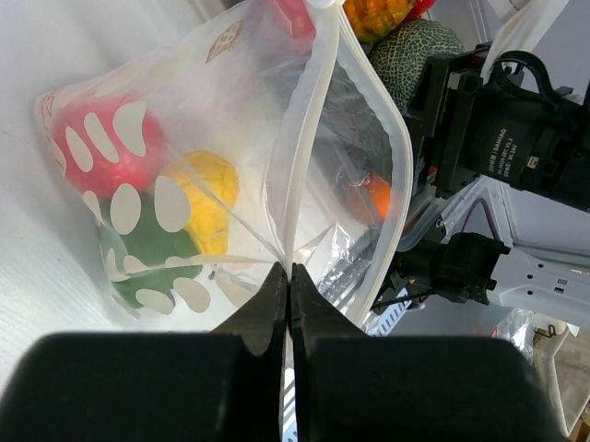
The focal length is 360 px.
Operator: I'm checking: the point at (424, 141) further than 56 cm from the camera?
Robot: No
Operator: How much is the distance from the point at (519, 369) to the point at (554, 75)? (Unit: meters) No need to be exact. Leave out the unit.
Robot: 0.67
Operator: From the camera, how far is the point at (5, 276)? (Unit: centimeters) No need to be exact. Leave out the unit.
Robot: 28
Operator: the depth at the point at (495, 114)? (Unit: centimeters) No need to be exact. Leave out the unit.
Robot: 22
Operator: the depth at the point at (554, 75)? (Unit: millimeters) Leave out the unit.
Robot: 538
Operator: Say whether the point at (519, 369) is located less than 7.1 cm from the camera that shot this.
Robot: Yes
